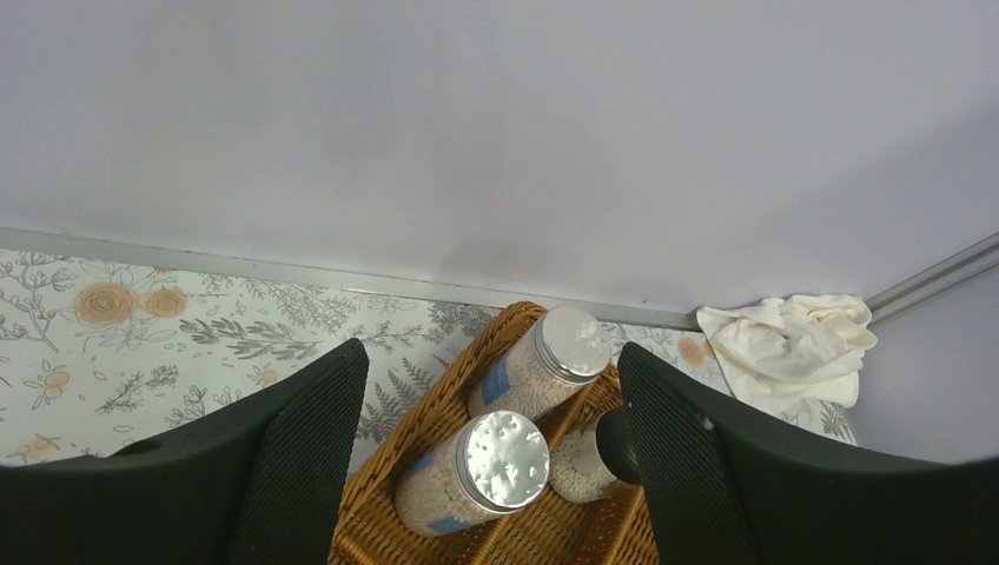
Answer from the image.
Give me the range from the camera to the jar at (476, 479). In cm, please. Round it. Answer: 28 centimeters
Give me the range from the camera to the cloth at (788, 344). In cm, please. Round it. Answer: 66 centimeters
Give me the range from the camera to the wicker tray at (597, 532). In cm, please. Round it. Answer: 43 centimeters
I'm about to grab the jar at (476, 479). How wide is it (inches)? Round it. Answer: 2 inches
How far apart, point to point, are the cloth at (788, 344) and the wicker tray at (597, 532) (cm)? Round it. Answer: 39 centimeters
